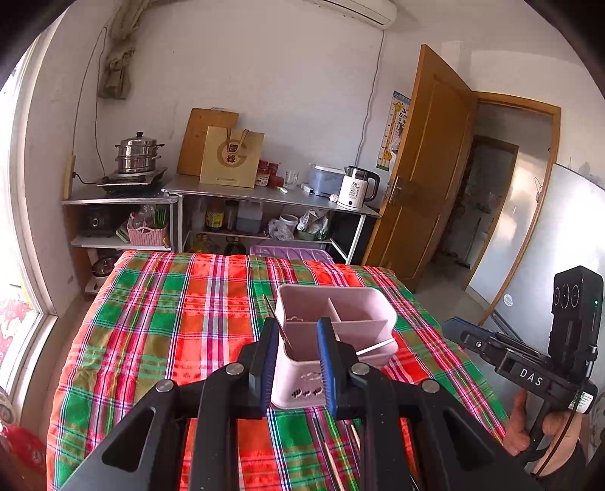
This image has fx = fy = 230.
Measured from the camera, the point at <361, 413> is 0.062 m away.
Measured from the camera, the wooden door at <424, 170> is 1.279 m away.
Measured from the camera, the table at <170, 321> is 0.343 m away.
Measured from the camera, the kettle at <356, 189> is 1.199 m away.
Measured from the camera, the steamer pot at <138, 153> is 0.881 m away.
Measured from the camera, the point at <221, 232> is 1.413 m away.
